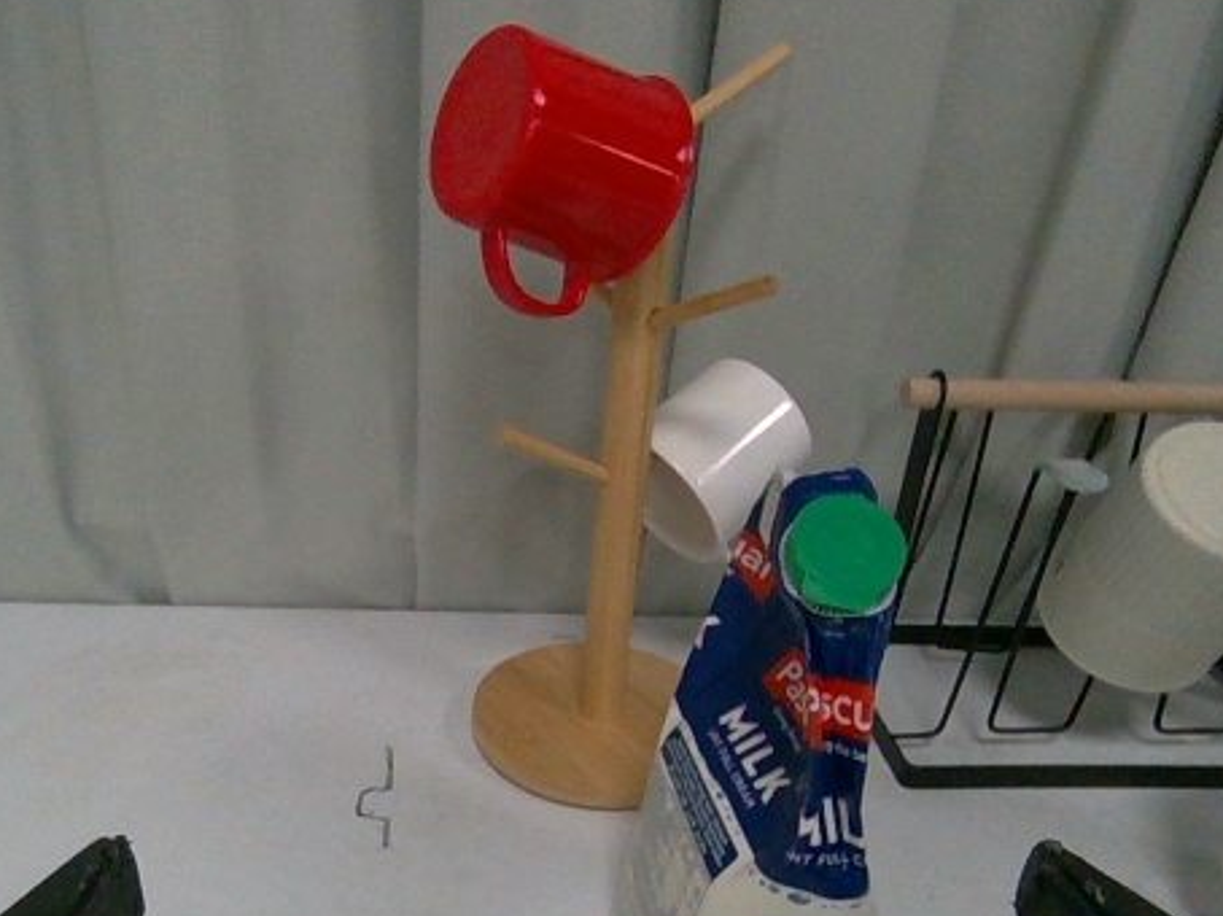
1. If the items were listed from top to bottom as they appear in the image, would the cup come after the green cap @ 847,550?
No
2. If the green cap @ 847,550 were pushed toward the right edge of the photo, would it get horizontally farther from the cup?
Yes
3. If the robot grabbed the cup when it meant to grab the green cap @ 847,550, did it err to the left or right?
Left
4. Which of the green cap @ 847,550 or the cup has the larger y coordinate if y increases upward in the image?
The cup
